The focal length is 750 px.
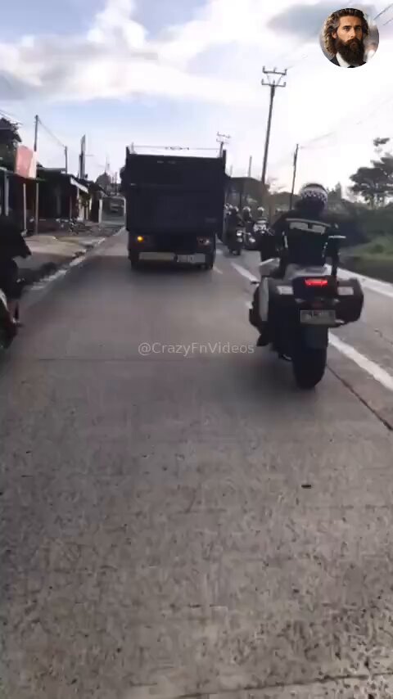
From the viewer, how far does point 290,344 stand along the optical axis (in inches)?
279

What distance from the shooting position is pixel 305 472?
4715 mm

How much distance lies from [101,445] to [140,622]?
7.26ft

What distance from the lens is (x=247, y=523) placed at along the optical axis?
3.96 meters

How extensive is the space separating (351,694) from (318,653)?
0.24m

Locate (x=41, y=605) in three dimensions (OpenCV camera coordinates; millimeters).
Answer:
(-641, 1058, 3102)

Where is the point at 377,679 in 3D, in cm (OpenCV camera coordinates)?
(65, 119, 270)

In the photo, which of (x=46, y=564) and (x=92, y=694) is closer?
(x=92, y=694)

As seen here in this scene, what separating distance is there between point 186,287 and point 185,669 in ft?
43.0

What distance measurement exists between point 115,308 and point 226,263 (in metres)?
11.7

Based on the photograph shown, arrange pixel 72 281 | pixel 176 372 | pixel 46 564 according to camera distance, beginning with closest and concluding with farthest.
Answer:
pixel 46 564 → pixel 176 372 → pixel 72 281

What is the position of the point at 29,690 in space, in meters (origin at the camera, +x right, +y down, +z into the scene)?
(-0.58, 1.18, 2.59)

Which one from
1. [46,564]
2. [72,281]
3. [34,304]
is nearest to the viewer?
[46,564]

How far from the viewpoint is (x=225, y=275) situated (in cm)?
1877

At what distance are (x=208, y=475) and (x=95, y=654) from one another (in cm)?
195

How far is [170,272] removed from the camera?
1916cm

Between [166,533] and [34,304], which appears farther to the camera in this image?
[34,304]

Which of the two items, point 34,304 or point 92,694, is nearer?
point 92,694

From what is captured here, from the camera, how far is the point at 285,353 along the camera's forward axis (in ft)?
24.4

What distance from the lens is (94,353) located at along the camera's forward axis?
27.4 feet

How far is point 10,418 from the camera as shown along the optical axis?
570 cm

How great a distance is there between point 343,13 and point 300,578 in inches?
326

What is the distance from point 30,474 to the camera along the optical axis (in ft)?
14.9
